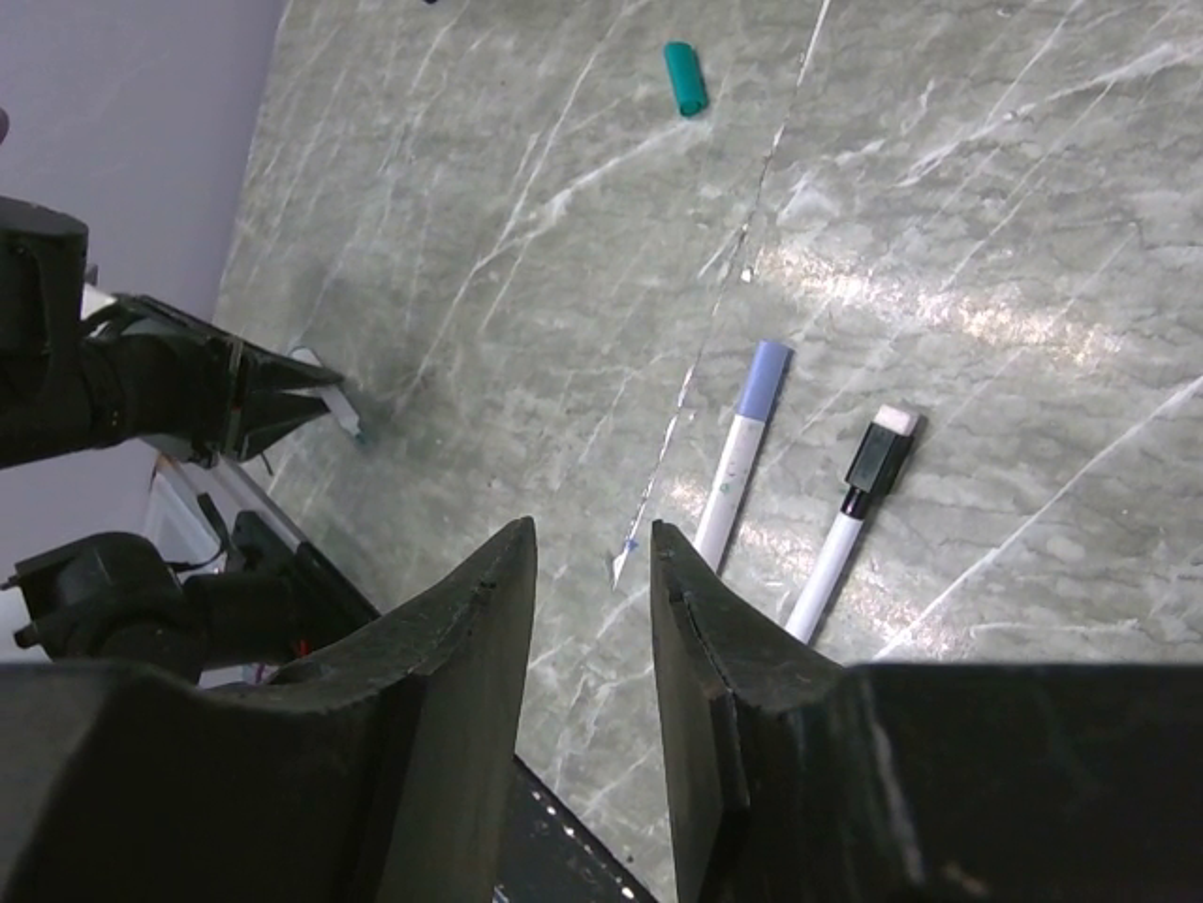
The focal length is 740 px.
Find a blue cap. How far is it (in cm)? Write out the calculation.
Position in the image: (771, 358)
Opposite edges: (750, 418), (776, 344)
Size in the image = √((776 - 750)² + (418 - 344)²) = 78 px
True size ≈ 3.0 cm
Distance from the camera = focal length · true size / size in the image = 740 · 3.0 / 78 = 28.5 cm
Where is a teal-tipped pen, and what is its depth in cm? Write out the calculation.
Position in the image: (679, 55)
Opposite edges: (677, 42), (695, 114)
Size in the image = √((695 - 677)² + (114 - 42)²) = 74 px
True size ≈ 3.2 cm
Distance from the camera = focal length · true size / size in the image = 740 · 3.2 / 74 = 32.0 cm
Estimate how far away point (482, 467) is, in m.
0.399
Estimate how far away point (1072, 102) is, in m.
0.227
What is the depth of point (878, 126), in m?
0.267
